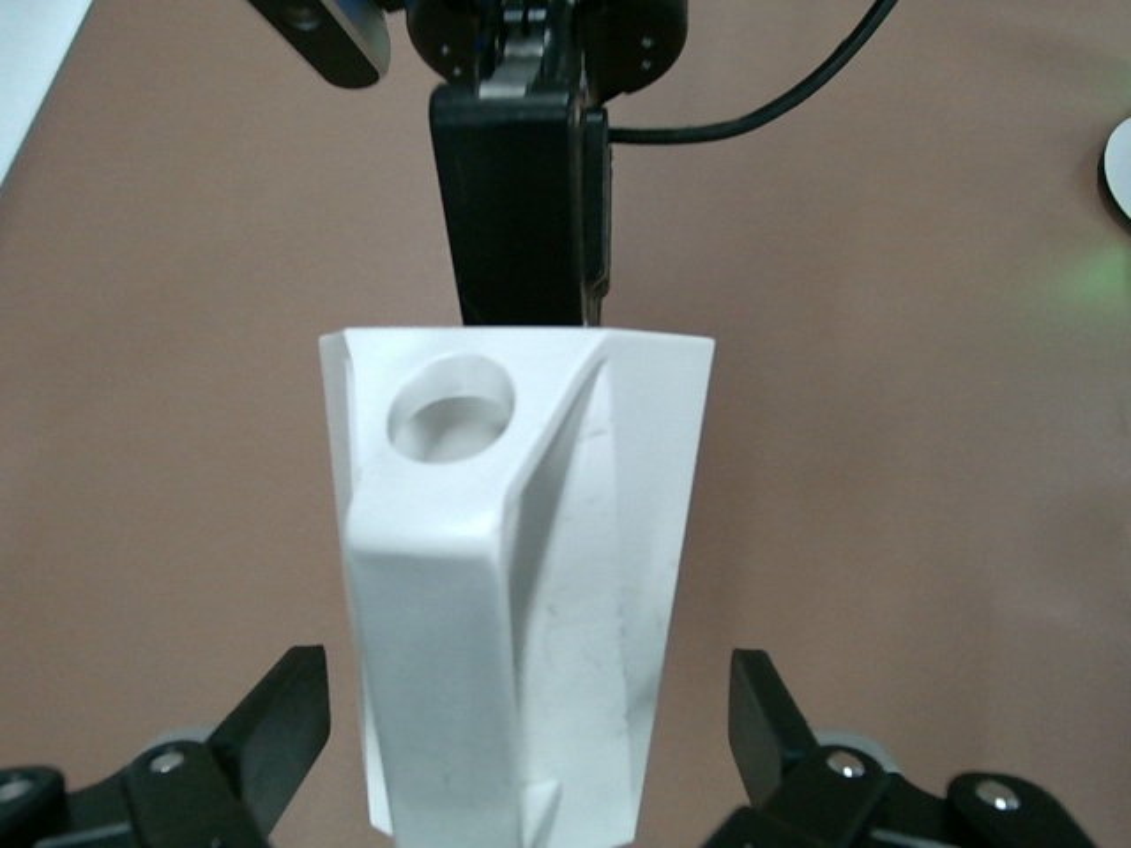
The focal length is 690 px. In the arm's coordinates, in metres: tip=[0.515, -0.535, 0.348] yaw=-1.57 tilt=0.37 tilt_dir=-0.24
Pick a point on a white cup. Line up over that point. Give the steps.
White cup: pixel (513, 585)
Going straight down, the gripper lands at: (528, 690)
Offset right in the image ≈ -0.004 m
Offset up in the image ≈ 0.021 m
Image right, in the arm's axes = (cos(yaw), sin(yaw)) = (cos(-1.57), sin(-1.57)) = (0.001, -1.000)
Image up, in the arm's axes = (-sin(yaw), cos(yaw)) = (1.000, 0.001)
Move = offset right × image right + offset up × image up = -0.004 × (0.001, -1.000) + 0.021 × (1.000, 0.001) = (0.021, 0.004) m
Goal = tip + move = (0.515, -0.535) + (0.021, 0.004) = (0.536, -0.531) m
Distance to move = √(0.021² + 0.004²) = 0.021 m
Lined up before moving (within 0.02 m)? 0.021 ≥ 0.02, so no
